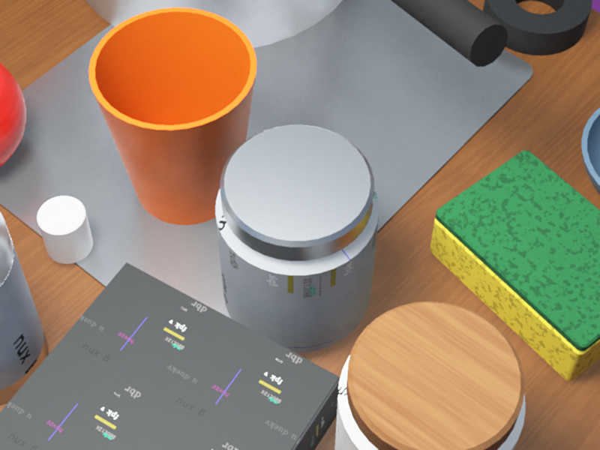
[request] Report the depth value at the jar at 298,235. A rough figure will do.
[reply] I'd say 507 mm.
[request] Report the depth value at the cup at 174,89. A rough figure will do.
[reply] I'd say 629 mm.
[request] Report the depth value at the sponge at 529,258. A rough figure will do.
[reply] I'd say 576 mm.
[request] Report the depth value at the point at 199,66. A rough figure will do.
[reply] I'd say 617 mm.
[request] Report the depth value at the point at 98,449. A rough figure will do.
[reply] I'd say 513 mm.
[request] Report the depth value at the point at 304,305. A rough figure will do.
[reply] I'd say 540 mm.
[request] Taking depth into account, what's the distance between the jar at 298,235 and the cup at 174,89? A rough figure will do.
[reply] Close to 161 mm.
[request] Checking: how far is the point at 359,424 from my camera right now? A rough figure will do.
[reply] 467 mm, roughly.
